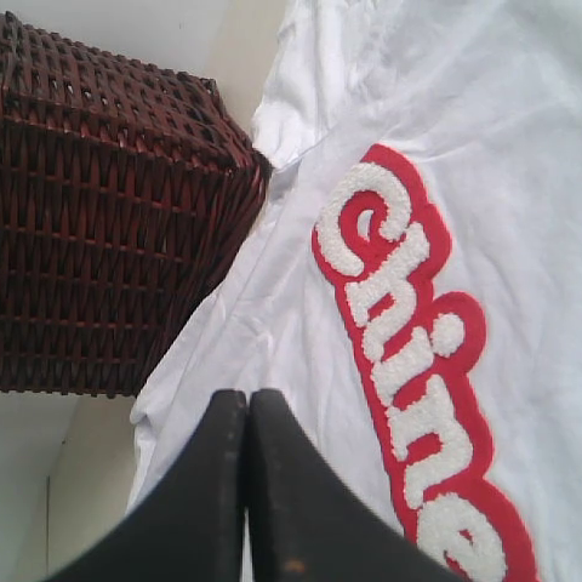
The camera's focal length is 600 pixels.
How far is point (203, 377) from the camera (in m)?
0.47
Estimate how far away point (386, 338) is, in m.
0.31
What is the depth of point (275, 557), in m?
0.07
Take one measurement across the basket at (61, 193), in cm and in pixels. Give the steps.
Real size ~ 32.1 cm
Edge pixels: (63, 38), (63, 393)
Apparent size = 393 - 38 = 355 px
